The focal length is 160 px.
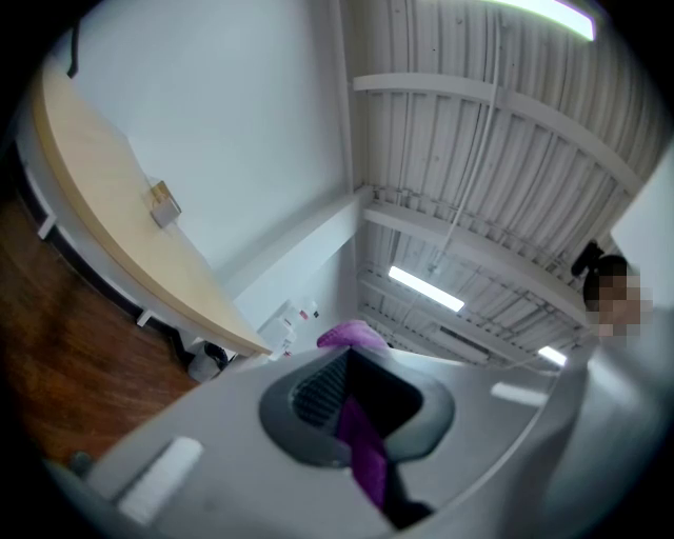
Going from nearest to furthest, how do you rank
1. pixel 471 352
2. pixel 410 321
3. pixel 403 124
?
pixel 403 124 → pixel 471 352 → pixel 410 321

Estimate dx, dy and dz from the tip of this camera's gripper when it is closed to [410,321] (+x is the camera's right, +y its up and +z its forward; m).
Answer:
(1.401, -1.153, 3.081)

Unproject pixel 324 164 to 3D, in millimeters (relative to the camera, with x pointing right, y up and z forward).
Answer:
(-202, 1009, 1404)

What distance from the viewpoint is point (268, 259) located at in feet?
4.03

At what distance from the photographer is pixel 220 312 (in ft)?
1.48

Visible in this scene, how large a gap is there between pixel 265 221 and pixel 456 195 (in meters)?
1.89

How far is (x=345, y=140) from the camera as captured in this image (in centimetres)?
135.7

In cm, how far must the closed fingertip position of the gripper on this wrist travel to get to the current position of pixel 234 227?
126.4

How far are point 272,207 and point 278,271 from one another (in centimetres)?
52.7

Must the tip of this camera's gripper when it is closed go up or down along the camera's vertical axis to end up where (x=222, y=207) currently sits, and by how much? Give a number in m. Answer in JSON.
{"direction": "up", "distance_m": 0.452}

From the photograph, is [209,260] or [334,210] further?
[334,210]

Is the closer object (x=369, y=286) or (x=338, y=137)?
(x=338, y=137)

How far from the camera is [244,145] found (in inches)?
31.32

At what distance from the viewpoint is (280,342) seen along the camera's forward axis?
137.2 centimetres

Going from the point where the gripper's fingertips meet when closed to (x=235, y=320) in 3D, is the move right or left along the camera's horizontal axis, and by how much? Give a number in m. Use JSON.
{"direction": "left", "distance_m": 0.435}

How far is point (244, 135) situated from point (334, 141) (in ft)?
2.92

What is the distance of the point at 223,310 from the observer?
1.634 ft

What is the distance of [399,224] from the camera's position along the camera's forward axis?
5.953ft

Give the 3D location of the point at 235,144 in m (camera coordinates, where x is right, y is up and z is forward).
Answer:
(-0.707, 0.784, 0.744)

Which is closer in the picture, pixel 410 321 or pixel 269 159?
pixel 269 159

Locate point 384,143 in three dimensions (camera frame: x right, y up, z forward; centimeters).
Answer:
(44.0, 136.7, 147.4)

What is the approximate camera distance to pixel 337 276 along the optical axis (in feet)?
8.23

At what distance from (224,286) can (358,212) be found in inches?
62.89

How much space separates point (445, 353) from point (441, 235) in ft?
9.37

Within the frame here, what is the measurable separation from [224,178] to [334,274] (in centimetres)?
183.9

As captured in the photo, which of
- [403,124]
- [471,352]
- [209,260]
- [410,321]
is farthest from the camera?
[410,321]

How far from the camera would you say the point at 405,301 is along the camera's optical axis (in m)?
2.71
